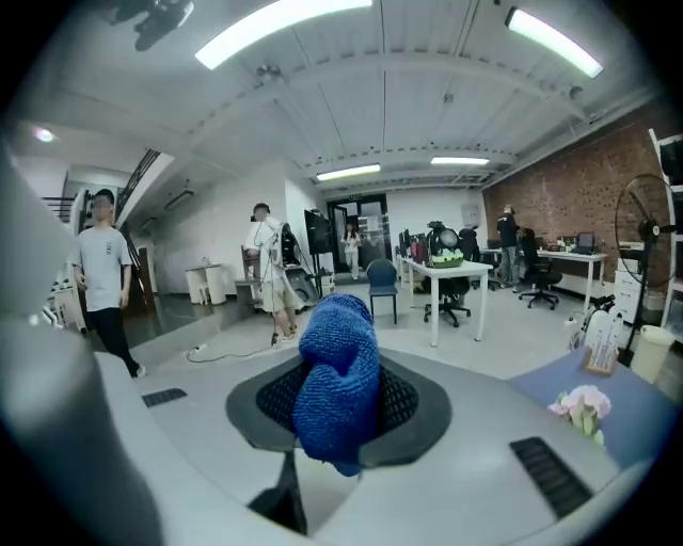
Quick one: depth of the spot at (451, 353)? [feet]

4.1 ft

Depth to the spot at (455, 157), please. [feet]

7.2 ft

Can you tell how far the spot at (284, 134) is from the camera? [feet]

6.5 ft

Estimate the camera's range to the spot at (473, 351). [feet]

3.9 ft

What's the distance from my viewpoint to the spot at (401, 167)? [feet]

11.0 ft

What's the camera depth reading for the spot at (375, 247)? [feet]

15.9 ft

Is distance camera to the spot at (478, 223) smaller than 30 ft? Return a boolean.

true

